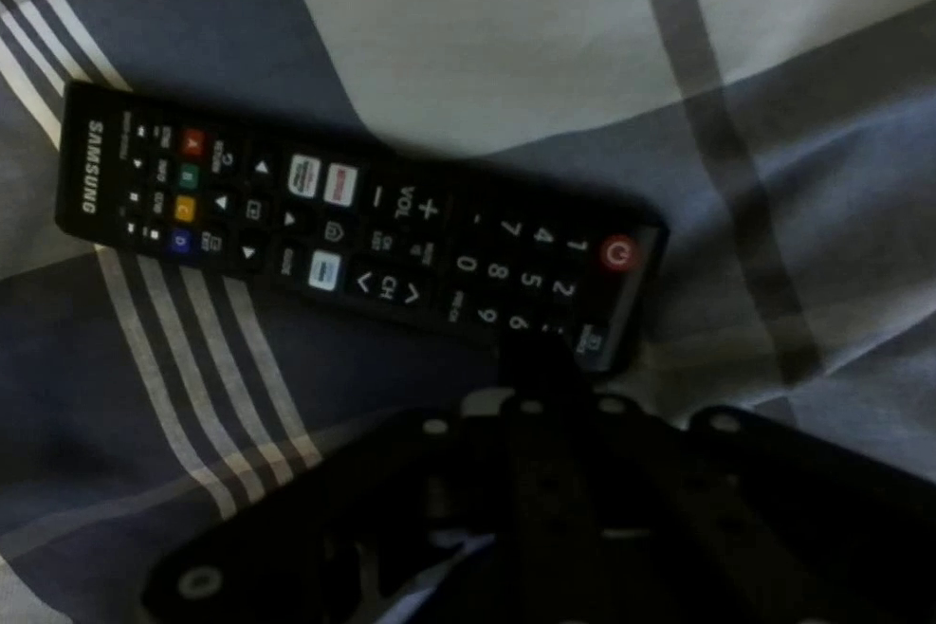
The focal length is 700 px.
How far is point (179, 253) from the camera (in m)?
0.194
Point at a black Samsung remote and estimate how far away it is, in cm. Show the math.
Position in the image: (433, 246)
Endpoints: (61, 149), (639, 297)
Size in the image = √((639 - 61)² + (297 - 149)²) = 597 px
Physical size ≈ 16.1 cm
Distance from the camera = focal length · physical size / size in the image = 700 · 16.1 / 597 = 18.9 cm
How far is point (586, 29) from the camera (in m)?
0.158
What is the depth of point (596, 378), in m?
0.187
